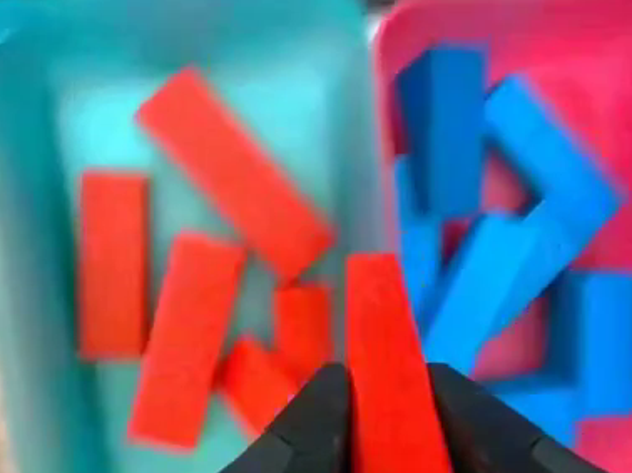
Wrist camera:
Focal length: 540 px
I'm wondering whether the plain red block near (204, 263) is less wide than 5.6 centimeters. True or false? True.
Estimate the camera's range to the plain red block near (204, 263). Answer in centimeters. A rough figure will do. The distance between the lens and the plain red block near (204, 263) is 22 centimeters.
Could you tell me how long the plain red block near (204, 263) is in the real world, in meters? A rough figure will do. In the real world, the longest dimension of the plain red block near (204, 263) is about 0.09 meters.
